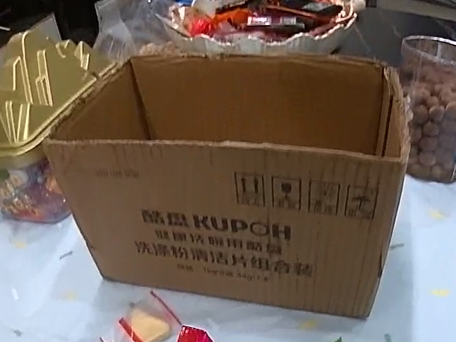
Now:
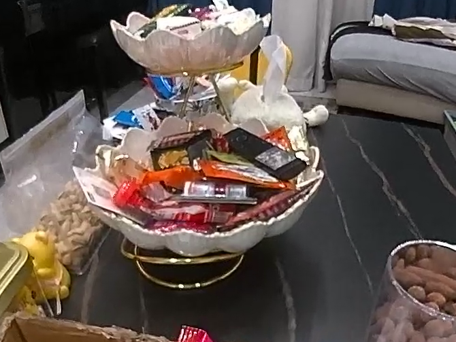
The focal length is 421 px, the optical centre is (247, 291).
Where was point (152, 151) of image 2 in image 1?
[217, 12]
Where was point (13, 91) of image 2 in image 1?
[66, 17]
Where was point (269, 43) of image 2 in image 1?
out of view
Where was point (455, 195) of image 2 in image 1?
out of view
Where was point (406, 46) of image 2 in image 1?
out of view
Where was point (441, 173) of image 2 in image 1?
out of view
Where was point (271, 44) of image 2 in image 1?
out of view
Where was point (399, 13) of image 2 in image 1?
out of view
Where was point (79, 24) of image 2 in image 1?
out of view
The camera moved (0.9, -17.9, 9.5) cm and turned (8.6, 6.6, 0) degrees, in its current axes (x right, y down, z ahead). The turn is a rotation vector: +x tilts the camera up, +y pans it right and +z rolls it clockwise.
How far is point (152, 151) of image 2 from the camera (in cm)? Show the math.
In image 1: (217, 12)
Lens distortion: too large to triangulate
Estimated depth ≈ 53.3 cm
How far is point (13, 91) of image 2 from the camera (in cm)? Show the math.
In image 1: (66, 17)
Lens distortion: too large to triangulate
Estimated depth ≈ 137.8 cm
